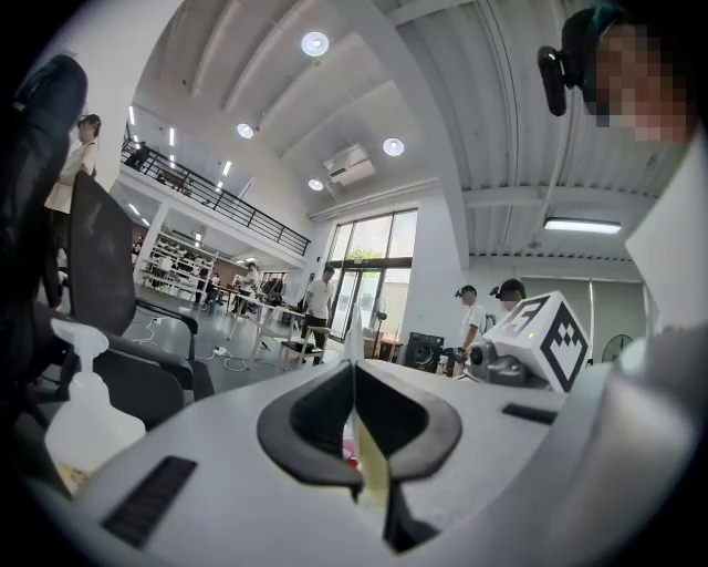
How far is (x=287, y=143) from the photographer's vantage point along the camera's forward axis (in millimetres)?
4410

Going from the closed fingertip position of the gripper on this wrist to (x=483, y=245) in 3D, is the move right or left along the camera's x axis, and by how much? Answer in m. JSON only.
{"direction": "right", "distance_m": 2.528}

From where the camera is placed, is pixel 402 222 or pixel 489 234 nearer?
pixel 489 234

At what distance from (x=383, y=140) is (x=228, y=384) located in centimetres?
573.3

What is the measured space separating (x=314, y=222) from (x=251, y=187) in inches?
116.53

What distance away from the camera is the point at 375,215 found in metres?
5.59

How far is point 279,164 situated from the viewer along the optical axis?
201.68 inches

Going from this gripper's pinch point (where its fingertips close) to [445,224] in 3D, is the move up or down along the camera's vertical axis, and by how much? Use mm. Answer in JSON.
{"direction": "up", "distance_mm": 1468}

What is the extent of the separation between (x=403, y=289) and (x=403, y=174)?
3.61m

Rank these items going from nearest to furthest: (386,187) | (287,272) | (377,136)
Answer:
(377,136) → (386,187) → (287,272)

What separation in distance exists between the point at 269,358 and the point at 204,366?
1.69 meters

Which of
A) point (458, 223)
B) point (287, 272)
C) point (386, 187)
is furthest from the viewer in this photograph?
point (287, 272)

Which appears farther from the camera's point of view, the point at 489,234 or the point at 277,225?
the point at 277,225

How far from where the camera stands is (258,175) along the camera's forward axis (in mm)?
4750

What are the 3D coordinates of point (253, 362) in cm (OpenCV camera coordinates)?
(-120.4, 101.6, 177.3)

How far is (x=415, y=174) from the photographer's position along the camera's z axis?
14.264 feet

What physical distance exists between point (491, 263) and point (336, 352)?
395.4cm

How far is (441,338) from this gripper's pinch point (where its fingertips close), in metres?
2.93

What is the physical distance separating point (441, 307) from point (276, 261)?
596.9cm

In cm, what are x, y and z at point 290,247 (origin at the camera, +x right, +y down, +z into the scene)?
(-239.0, -129.3, 626.0)

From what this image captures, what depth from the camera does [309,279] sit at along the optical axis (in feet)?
20.03

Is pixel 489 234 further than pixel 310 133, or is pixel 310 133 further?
pixel 310 133

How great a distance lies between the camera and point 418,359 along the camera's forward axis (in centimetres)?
261.2

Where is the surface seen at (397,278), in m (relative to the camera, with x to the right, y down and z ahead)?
(1.276, -0.055, 4.520)

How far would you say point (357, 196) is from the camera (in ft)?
17.98

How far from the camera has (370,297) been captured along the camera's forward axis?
191.14 inches

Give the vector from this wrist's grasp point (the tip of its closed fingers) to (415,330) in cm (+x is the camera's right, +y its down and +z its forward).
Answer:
(139.6, 104.9, 335.0)
